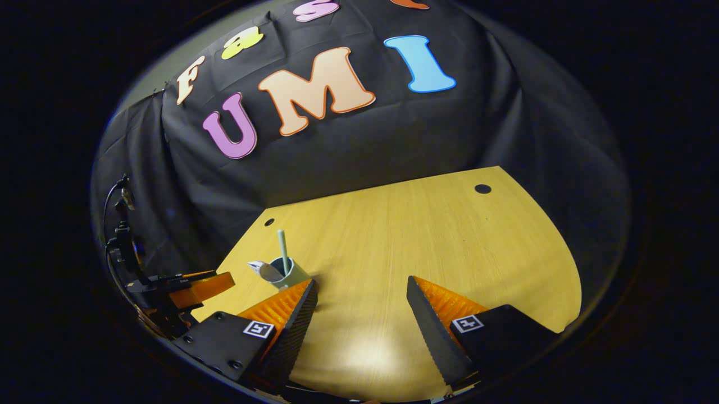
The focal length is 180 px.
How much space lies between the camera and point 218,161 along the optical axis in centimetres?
58.9

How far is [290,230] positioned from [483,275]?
60.5 centimetres

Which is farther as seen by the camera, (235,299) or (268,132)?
(268,132)

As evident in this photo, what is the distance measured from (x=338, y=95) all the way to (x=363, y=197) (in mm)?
430

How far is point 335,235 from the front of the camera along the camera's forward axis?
1.713 ft

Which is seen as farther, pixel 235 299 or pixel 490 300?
pixel 235 299

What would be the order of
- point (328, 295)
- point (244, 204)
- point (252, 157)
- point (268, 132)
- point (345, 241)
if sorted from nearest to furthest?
1. point (328, 295)
2. point (345, 241)
3. point (268, 132)
4. point (252, 157)
5. point (244, 204)

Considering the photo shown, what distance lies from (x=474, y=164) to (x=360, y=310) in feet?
2.22

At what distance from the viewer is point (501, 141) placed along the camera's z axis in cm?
49.7

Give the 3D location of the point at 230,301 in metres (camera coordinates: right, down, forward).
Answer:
(-0.391, 0.325, 0.361)

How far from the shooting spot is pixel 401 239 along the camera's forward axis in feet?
1.41

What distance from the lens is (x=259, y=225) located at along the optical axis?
28.32 inches

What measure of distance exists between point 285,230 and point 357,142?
0.45 m

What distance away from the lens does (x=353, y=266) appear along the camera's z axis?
0.41 metres

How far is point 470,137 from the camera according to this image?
0.52 m

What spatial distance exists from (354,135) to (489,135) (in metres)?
0.52

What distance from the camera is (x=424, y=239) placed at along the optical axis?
1.323 ft

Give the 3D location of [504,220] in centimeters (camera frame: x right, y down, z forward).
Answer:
(35.9, 3.9, 34.0)

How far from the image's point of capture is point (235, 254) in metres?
0.56

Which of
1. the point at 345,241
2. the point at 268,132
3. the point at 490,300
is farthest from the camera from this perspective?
the point at 268,132

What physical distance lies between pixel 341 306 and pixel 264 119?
2.369 feet

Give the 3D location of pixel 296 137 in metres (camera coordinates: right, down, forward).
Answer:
(-0.233, -0.293, 0.592)
